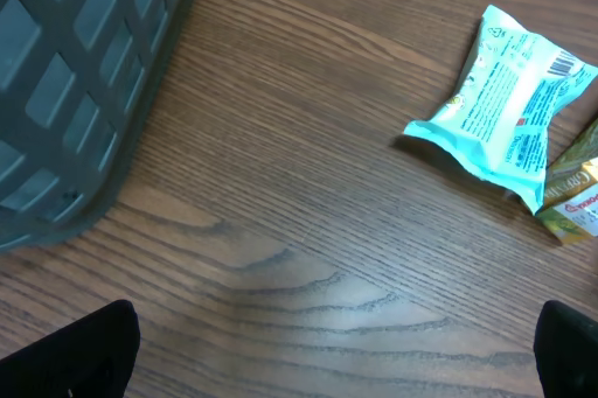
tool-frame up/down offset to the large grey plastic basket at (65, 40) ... Up: 0.062m
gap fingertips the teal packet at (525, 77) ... 0.209m
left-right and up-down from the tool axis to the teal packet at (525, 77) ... Right: 0.120m, then up: 0.032m
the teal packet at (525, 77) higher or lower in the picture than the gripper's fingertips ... Higher
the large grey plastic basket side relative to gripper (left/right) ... Left
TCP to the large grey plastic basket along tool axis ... 0.059m
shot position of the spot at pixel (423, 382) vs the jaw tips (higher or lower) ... Lower
